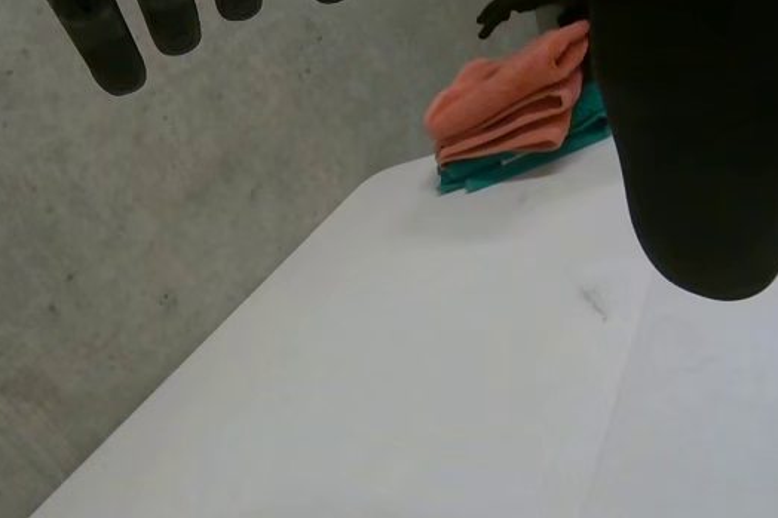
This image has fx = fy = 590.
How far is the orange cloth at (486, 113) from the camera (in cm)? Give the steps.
Physical span ≈ 18.2 cm
Edges: (430, 134), (580, 79)
Span in the image = √((580 - 430)² + (134 - 79)²) = 160 px
Distance = focal length × physical span / span in the image = 590 × 18.2 / 160 = 67.1 cm
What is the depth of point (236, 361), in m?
0.637
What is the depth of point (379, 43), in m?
1.120
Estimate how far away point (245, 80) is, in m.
0.876
